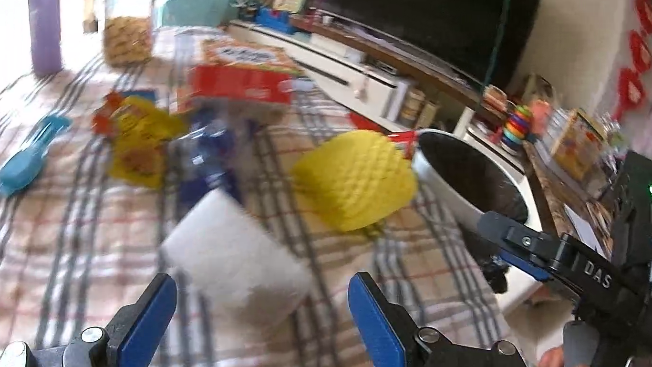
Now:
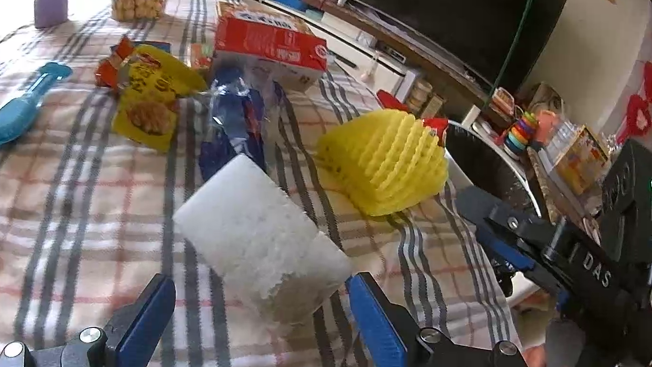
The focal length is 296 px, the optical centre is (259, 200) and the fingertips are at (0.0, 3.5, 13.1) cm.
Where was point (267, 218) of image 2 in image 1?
[237, 241]
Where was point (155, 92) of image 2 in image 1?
[142, 140]
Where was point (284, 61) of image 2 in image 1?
[253, 99]
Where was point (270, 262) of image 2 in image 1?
[237, 278]
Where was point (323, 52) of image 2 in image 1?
[288, 86]
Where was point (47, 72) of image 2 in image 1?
[49, 123]
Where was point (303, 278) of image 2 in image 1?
[265, 290]
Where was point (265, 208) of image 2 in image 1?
[235, 233]
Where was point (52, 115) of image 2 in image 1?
[56, 164]
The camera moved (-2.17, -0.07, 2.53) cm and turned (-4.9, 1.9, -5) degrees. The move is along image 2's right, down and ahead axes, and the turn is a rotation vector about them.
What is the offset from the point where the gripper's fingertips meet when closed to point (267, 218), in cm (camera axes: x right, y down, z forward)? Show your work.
Match in image 1: (237, 241)
Lens distortion: small
Without the rotation = (237, 241) rotated by (4.9, -1.9, 5) degrees = (225, 213)
Shift in x = 225 - 267 = -42 px
Pixels from centre = 225 - 259 = -34 px
Depth = (focal length × move right - pixels from centre × move ahead) / shift = (296 × (-2.17) - (-34) × 2.53) / (-42) = (-642.32 - (-86.02)) / (-42) = -556.3 / (-42) = 13.2 cm
Right of the camera = (x - centre x) × depth / focal length = (267 - 259) × 13.2 / 296 = 0.4 cm
Down from the camera = (y - centre y) × depth / focal length = (218 - 200) × 13.2 / 296 = 0.8 cm
From the fingertips = (right, down, depth) - fingertips = (0.4, 0.8, 13.2) - (0.0, 3.5, 13.1) = (0.4, -2.7, 0.1) cm
Between the fingers? no
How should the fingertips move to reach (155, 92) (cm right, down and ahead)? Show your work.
Match in image 1: (142, 140)
Lens distortion: large, but it mostly cancels out here
Without the rotation = (142, 140) rotated by (4.9, -1.9, 5) degrees = (135, 101)
Shift in x = 135 - 155 = -20 px
Pixels from centre = 135 - 259 = -124 px
Depth = (focal length × move right - pixels from centre × move ahead) / shift = (296 × (-2.17) - (-124) × 2.53) / (-20) = (-642.32 - (-313.72)) / (-20) = -328.6 / (-20) = 16.4 cm
Right of the camera ≈ -6.3 cm
Down from the camera ≈ -6.6 cm
From the fingertips = (right, down, depth) - fingertips = (-6.3, -6.6, 16.4) - (0.0, 3.5, 13.1) = (-6.3, -10.1, 3.3) cm
Between the fingers? no
